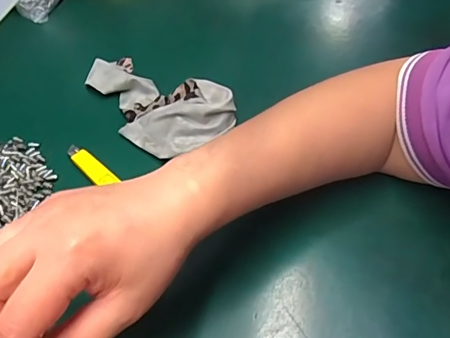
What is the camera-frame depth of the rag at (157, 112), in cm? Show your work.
Edge pixels: (84, 83), (235, 125)
True size across the line of sight ≈ 15.5 cm
Size in the image = sqrt((235 - 84)^2 + (125 - 83)^2) = 157 px
Focal length ≈ 440 px
Depth = focal length * true size / size in the image = 440 * 15.5 / 157 = 43.4 cm
